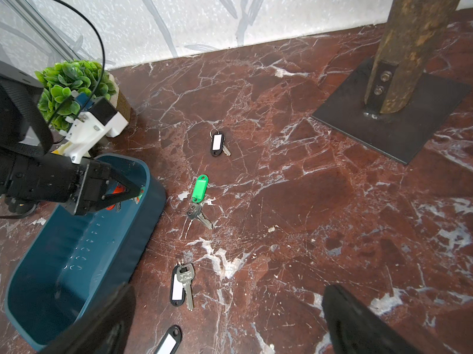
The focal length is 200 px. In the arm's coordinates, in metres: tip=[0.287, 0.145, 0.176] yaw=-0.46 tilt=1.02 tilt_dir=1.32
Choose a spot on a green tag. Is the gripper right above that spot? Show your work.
Green tag: at (200, 188)
Going straight down, the gripper lands at: (276, 298)
Error right in the image ≈ -0.107 m
Error up in the image ≈ 0.149 m
Image right, in the arm's axes = (cos(yaw), sin(yaw)) = (cos(-0.46), sin(-0.46)) = (0.896, -0.444)
Image up, in the arm's axes = (-sin(yaw), cos(yaw)) = (0.444, 0.896)
Move = error right · image right + error up · image up = -0.107 · (0.896, -0.444) + 0.149 · (0.444, 0.896) = (-0.030, 0.181) m
Target = tip + move = (0.287, 0.145) + (-0.030, 0.181) = (0.257, 0.326) m
Distance to move = √((-0.030)² + 0.181²) = 0.183 m
Lined up (within 0.02 m)? 0.183 ≥ 0.02, so no
